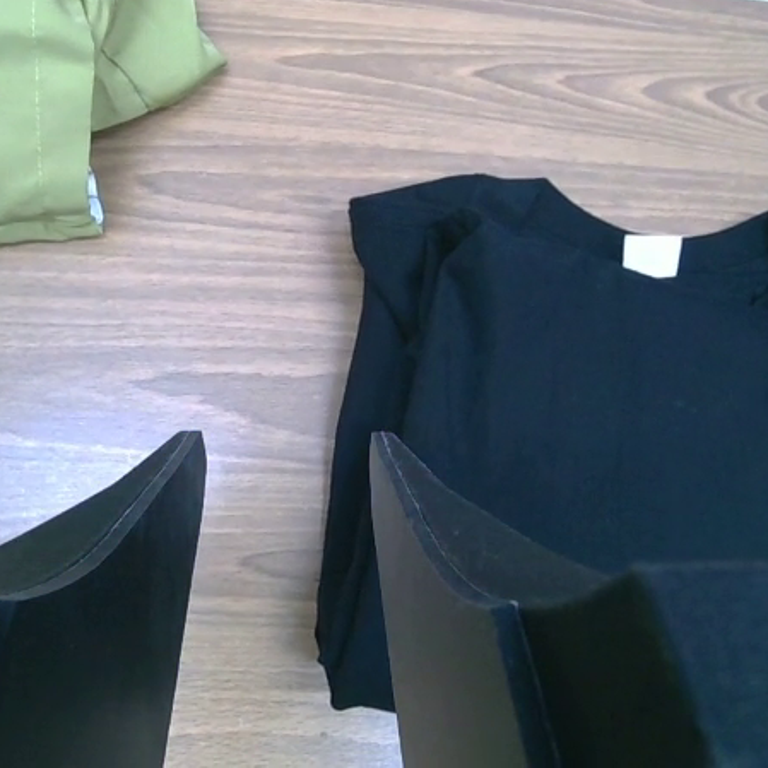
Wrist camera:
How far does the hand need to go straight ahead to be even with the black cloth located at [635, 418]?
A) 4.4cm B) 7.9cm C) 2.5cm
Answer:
B) 7.9cm
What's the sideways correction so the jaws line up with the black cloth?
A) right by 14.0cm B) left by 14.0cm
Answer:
A) right by 14.0cm
